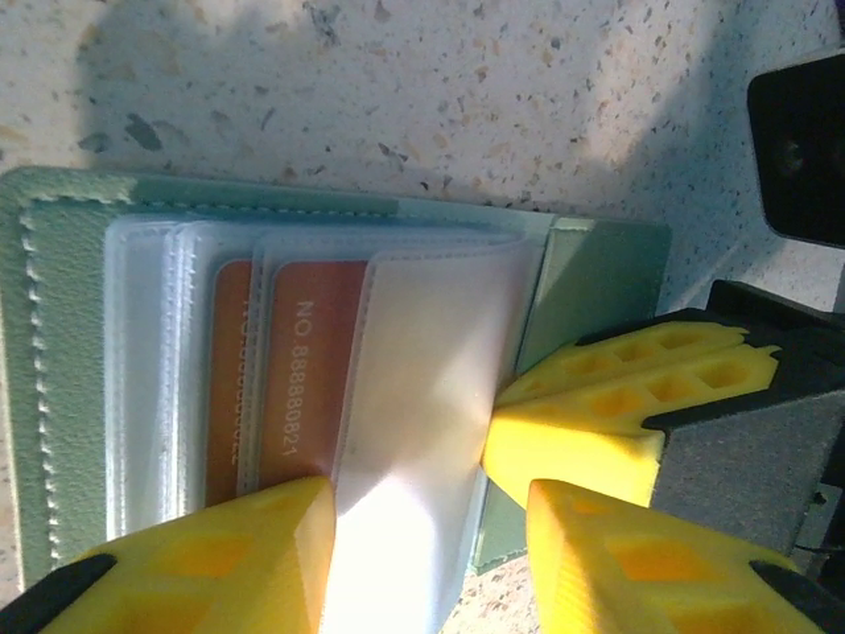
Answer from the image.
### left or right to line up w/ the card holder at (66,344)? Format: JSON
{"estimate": "left"}

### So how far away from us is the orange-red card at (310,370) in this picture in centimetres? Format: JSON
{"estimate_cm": 8.3}

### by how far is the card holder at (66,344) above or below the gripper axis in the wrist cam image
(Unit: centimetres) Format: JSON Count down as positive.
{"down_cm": -3.7}

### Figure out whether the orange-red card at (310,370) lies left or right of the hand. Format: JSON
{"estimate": "left"}

